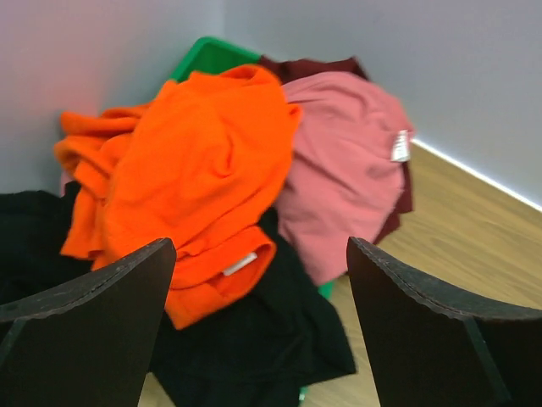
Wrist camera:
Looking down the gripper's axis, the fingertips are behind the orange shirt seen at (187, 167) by 8.7 cm.
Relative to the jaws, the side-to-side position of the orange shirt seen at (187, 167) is 5.4 cm to the left.
